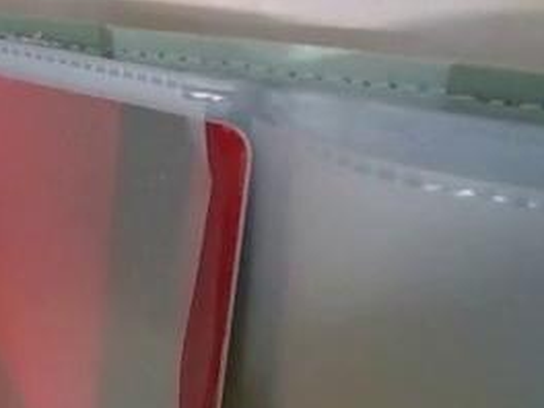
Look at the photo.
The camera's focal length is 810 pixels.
| dist the red credit card @ (227, 289) to the spot at pixel (396, 328) | 0.020m |
| camera depth of the red credit card @ (227, 289) | 0.093m |
| distance from the spot at pixel (176, 159) to the spot at pixel (151, 161) | 0.004m |
| the spot at pixel (151, 161) depth value | 0.097m |
| camera-to-spot at pixel (417, 192) distance | 0.081m |
| the spot at pixel (256, 112) depth estimate | 0.090m |
| the spot at pixel (277, 275) distance from viewpoint | 0.090m |
